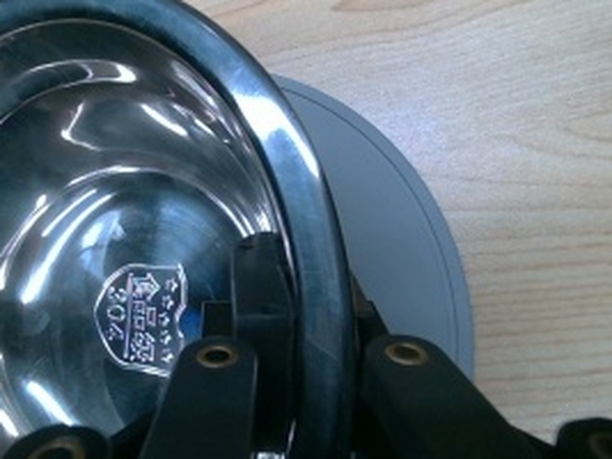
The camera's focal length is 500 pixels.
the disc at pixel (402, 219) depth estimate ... 13.6 centimetres.
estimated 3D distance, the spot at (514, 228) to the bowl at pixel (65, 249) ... 13.2 centimetres.
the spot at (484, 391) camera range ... 12.9 centimetres.
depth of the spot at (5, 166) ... 14.9 centimetres.
